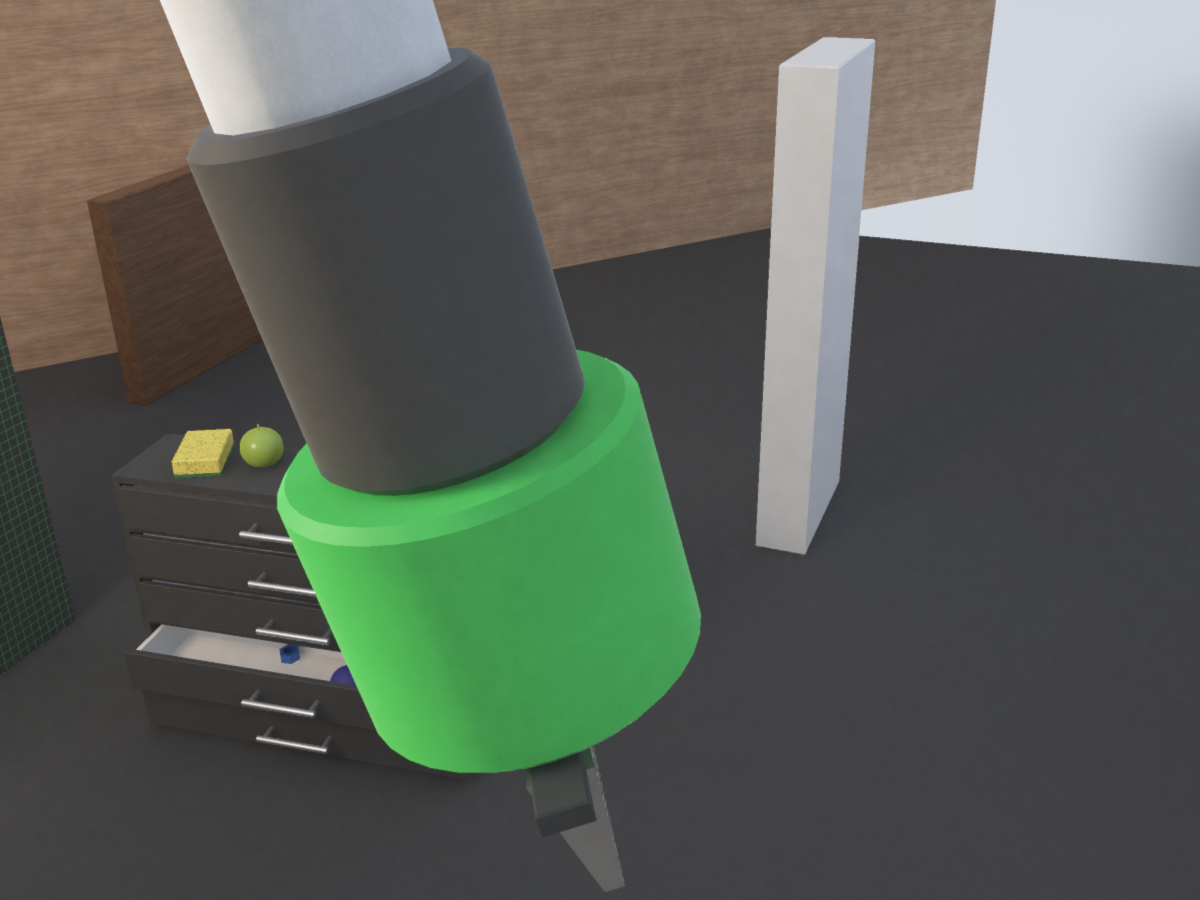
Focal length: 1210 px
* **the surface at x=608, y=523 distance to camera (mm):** 240
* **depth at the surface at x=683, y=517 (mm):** 2737
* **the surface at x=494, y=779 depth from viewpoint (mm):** 1976
